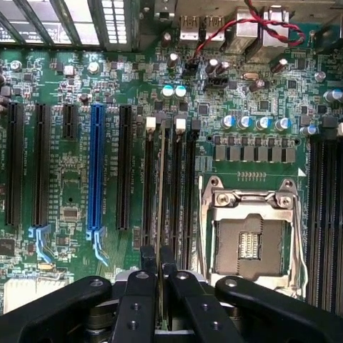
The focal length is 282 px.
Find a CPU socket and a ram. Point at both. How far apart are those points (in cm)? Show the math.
CPU socket: at (248, 236), depth ≈ 20.8 cm
Ram: at (161, 193), depth ≈ 20.4 cm
Gap across the image ≈ 7.3 cm
Depth gap = 20.8 - 20.4 = 0.4 cm
Total distance = sqrt(gap across the image^2 + depth gap^2) = sqrt(7.3^2 + 0.4^2) = 7.3 cm
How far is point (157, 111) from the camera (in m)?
0.21
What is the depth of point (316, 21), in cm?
19.4
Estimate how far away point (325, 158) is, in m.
0.21
